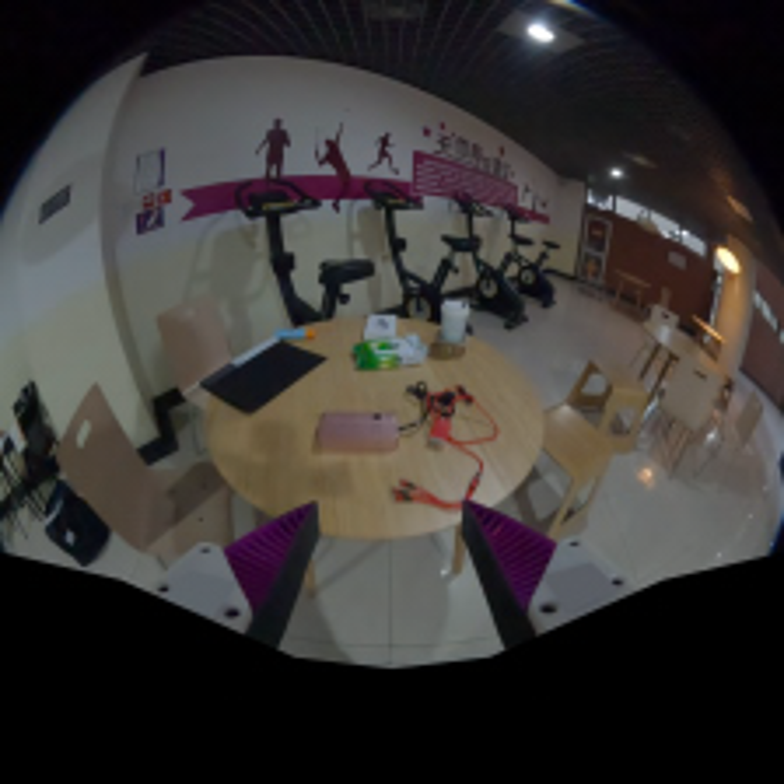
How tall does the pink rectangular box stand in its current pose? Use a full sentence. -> As it sits, the pink rectangular box is 1.4 inches tall.
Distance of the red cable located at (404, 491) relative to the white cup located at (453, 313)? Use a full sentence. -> The white cup located at (453, 313) and the red cable located at (404, 491) are 22.6 inches apart.
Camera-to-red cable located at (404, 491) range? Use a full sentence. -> Looking through the camera, the red cable located at (404, 491) is about 20.6 inches away.
